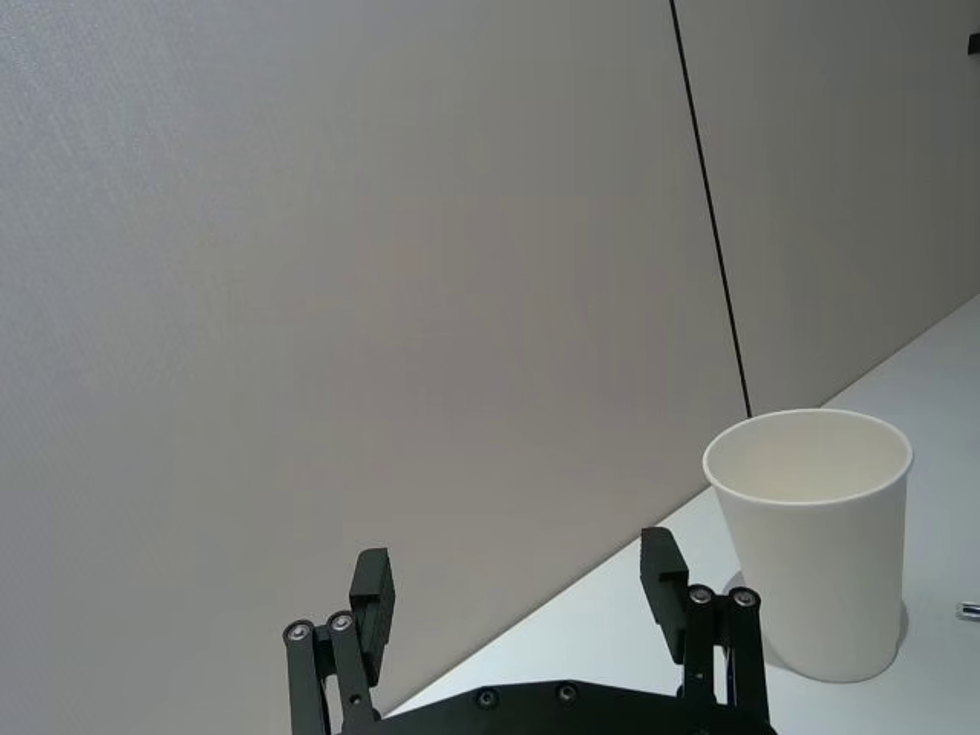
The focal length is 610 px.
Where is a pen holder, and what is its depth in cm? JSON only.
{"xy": [813, 559], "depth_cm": 25.4}
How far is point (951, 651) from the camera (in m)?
0.29
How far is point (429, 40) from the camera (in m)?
0.32
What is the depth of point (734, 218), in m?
0.46
